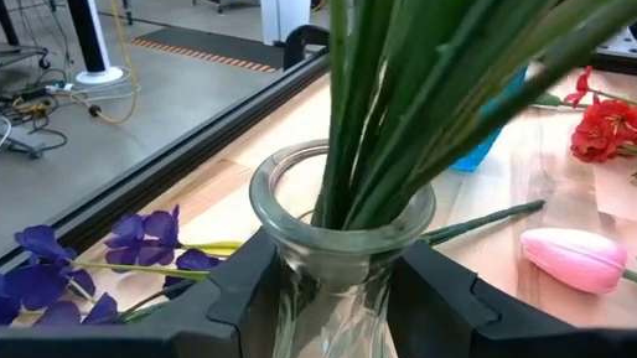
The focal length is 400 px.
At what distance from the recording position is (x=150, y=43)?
3.141 m

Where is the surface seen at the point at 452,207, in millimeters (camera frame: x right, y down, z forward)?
(90, 19, 277)

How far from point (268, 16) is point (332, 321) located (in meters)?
3.275

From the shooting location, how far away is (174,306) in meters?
0.063

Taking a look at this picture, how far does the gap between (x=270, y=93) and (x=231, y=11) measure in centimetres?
404.5

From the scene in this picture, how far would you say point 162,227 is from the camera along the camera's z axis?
0.207 metres

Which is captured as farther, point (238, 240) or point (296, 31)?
point (296, 31)

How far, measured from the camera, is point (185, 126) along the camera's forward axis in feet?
6.736

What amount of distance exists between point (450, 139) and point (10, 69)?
10.879ft

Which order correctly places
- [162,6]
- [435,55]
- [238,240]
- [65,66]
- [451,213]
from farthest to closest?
[162,6], [65,66], [451,213], [238,240], [435,55]

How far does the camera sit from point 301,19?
3.015 m

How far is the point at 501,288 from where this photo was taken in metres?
0.222

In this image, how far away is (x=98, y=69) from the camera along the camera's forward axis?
98.57 inches

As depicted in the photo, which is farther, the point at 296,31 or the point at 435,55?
the point at 296,31

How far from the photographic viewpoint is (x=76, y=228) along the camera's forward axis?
0.223 metres

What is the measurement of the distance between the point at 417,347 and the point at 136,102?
2.487 m

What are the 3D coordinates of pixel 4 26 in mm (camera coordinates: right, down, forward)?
(-2306, -1119, 2760)
